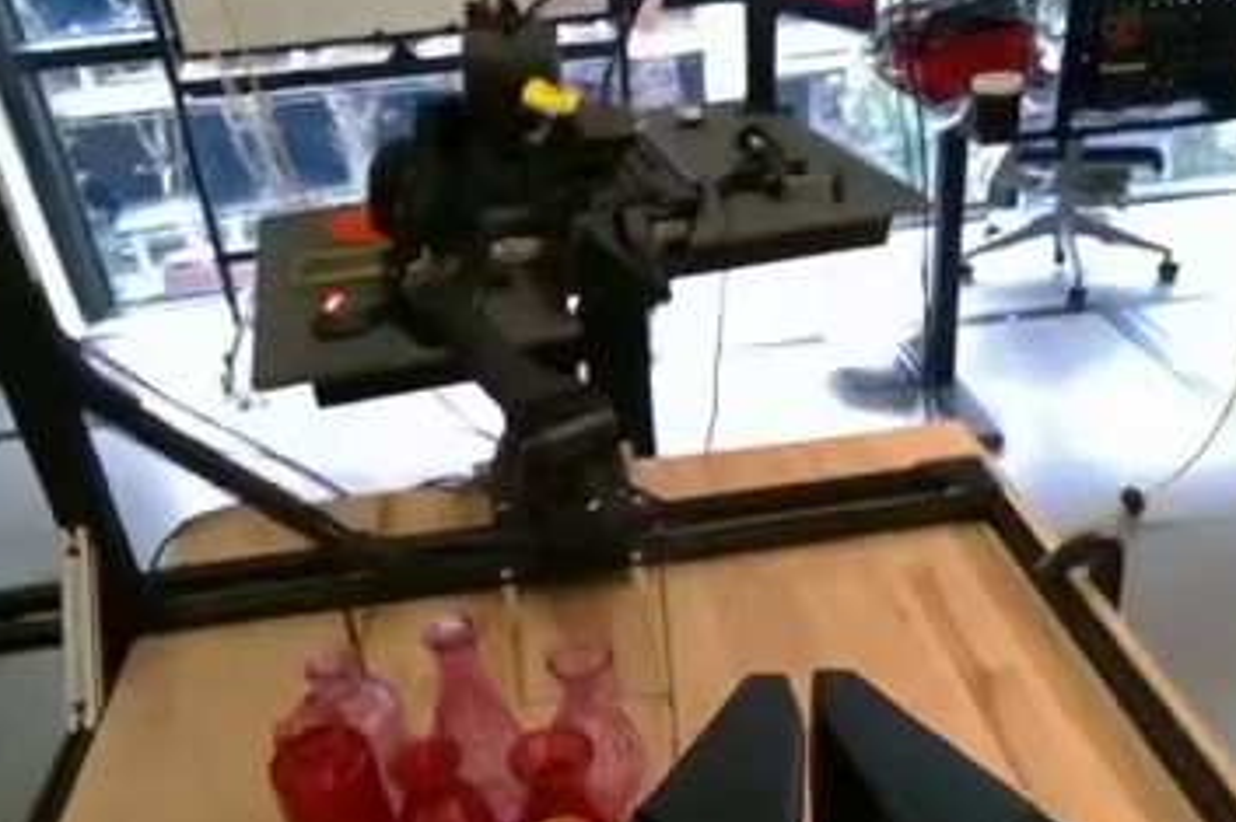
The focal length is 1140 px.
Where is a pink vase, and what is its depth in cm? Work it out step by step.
Location: (477, 722)
Opposite edges: (429, 626), (516, 821)
Size in the image = √((516 − 429)² + (821 − 626)²) = 214 px
Actual size ≈ 11.5 cm
Distance from the camera = focal length × actual size / size in the image = 1140 × 11.5 / 214 = 61.3 cm
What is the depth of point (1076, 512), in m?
2.57
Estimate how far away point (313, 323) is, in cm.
129.1
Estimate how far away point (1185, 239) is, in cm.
385.1
